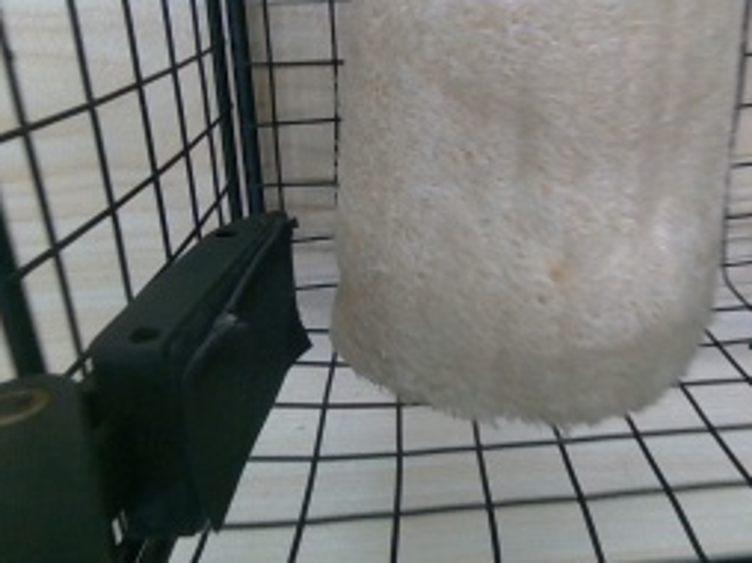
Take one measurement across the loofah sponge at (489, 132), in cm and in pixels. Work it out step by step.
Physical span: about 5.3 cm
Edge pixels: (340, 127), (728, 142)
Span in the image = sqrt((728 - 340)^2 + (142 - 127)^2) = 388 px
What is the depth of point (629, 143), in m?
0.082
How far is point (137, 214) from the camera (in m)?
0.144
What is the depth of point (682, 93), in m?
0.083
